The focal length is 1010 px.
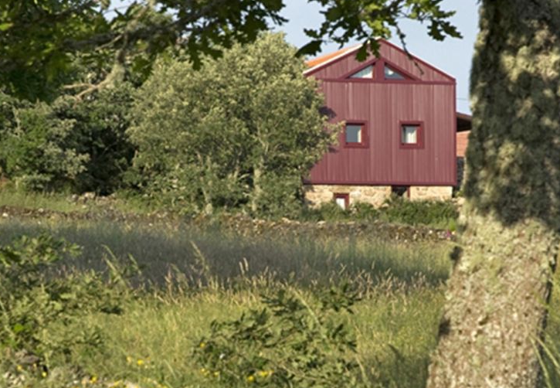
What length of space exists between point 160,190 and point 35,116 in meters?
5.36

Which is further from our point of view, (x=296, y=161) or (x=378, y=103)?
(x=378, y=103)

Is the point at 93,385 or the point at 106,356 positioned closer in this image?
the point at 93,385

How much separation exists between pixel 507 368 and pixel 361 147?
127ft

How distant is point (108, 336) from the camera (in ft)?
25.8

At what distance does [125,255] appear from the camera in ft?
53.5

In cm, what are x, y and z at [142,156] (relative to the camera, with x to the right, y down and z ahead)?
(-502, -136, 3722)

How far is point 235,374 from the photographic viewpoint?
6.80m

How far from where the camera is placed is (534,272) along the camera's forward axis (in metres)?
4.74

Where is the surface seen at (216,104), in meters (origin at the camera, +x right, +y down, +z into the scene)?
(-2.20, -3.11, 35.49)

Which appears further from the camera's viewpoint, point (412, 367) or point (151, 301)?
point (151, 301)

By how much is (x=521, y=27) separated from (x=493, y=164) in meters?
0.66

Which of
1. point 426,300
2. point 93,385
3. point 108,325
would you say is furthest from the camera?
point 426,300

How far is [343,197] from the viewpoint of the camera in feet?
142

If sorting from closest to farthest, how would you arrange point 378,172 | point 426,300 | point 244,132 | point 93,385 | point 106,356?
1. point 93,385
2. point 106,356
3. point 426,300
4. point 244,132
5. point 378,172

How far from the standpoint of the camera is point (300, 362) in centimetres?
665

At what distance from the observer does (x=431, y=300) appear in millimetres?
12144

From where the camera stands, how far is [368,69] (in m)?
43.8

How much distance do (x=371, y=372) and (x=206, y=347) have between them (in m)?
1.33

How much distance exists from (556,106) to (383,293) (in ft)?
26.1

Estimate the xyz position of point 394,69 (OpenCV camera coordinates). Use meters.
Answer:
(5.03, -5.48, 44.61)

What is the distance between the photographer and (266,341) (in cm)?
767

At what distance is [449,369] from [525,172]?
1.02 m
